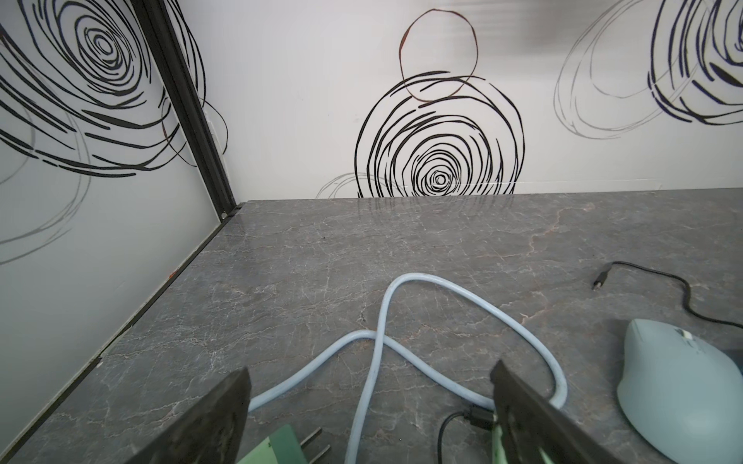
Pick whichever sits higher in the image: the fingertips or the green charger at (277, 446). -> In the image, the fingertips appear higher than the green charger at (277, 446).
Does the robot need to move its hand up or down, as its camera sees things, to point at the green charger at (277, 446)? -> Down, in the camera frame.
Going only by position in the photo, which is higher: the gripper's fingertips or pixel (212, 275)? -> Pixel (212, 275) is higher in the photo.
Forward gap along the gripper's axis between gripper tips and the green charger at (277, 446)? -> Approximately 0.027 meters.
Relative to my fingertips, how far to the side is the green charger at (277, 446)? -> Roughly 0.057 meters to the left.
